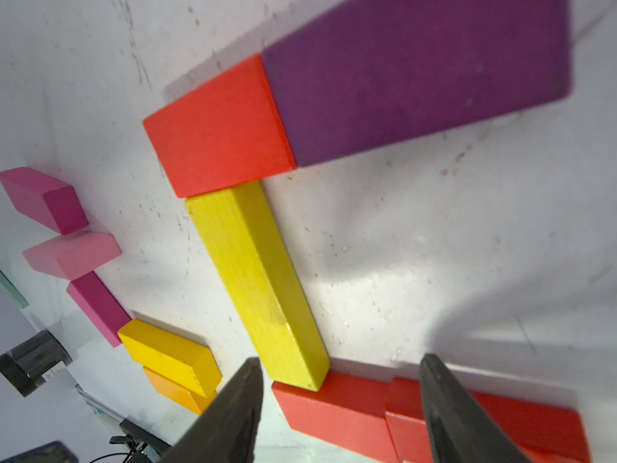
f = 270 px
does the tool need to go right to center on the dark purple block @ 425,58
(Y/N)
Y
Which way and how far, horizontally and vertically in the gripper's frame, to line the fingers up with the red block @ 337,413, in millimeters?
Left by 1 mm / down by 35 mm
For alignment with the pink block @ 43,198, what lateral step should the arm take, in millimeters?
Left by 180 mm
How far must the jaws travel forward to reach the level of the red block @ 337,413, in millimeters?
6 mm
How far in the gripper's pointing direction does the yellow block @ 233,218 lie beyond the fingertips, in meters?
0.022 m
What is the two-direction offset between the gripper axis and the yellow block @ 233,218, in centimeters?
Left by 3.8 cm / up by 4.5 cm
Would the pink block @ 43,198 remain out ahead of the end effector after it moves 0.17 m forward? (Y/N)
N
